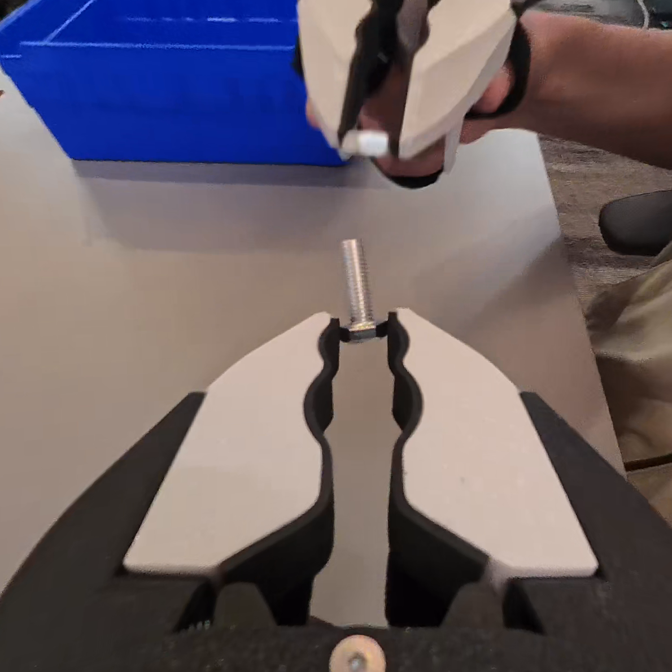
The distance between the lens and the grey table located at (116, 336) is 31.6 centimetres.
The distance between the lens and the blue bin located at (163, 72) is 36.5 centimetres.
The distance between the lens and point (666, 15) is 237.8 centimetres.
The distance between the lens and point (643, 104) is 29.2 centimetres.
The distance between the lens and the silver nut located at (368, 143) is 12.7 centimetres.
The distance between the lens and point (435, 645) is 4.9 centimetres.
